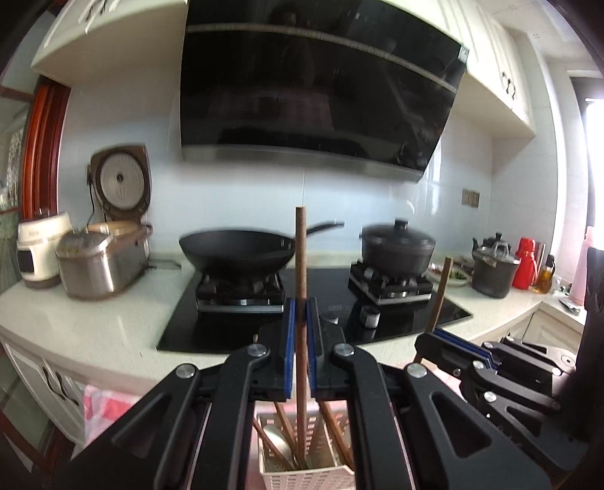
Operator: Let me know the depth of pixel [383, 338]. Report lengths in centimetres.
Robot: 46.0
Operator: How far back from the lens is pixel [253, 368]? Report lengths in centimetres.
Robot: 7.3
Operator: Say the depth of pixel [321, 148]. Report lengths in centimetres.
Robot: 71.7
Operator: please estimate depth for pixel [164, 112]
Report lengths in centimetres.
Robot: 65.8
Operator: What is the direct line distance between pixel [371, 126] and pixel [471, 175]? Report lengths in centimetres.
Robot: 82.7
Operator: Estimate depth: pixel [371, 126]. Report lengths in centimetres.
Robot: 67.5
